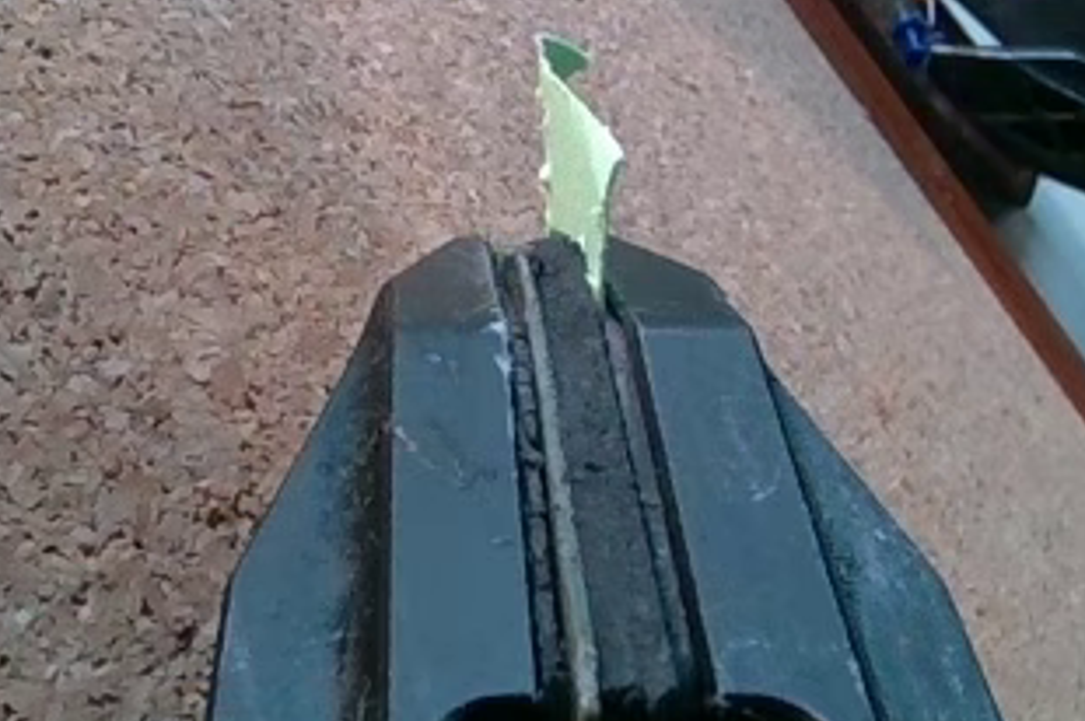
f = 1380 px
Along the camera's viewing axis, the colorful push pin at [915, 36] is thirty-one centimetres out.
